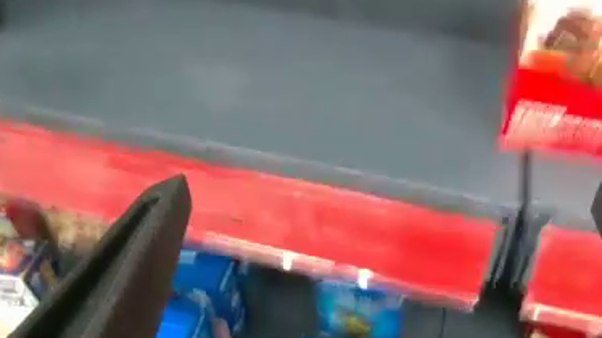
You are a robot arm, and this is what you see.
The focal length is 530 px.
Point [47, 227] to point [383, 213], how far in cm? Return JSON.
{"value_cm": 59.8}
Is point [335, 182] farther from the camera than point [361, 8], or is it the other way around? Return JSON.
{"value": "point [361, 8]"}
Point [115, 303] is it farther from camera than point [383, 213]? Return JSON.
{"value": false}
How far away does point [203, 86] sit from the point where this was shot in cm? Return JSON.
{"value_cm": 29.9}
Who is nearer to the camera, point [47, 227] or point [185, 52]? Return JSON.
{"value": "point [185, 52]"}
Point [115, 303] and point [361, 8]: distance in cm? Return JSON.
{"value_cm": 30.6}
